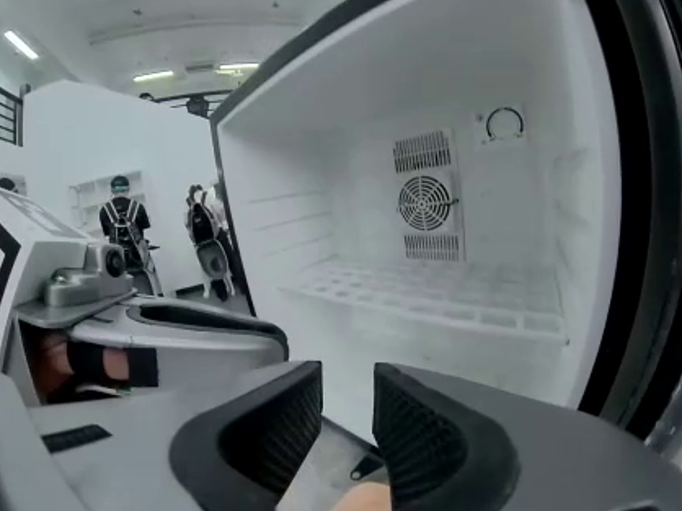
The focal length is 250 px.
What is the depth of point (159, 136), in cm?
287.3
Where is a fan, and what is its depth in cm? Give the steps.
Pixel: (425, 204)
Edges: (405, 183), (443, 221)
Apparent size = √((443 − 405)² + (221 − 183)²) = 54 px
Actual size ≈ 7.9 cm
Depth = focal length × actual size ÷ apparent size = 250 × 7.9 ÷ 54 = 36.6 cm
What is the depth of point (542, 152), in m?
0.233
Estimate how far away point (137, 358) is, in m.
0.094
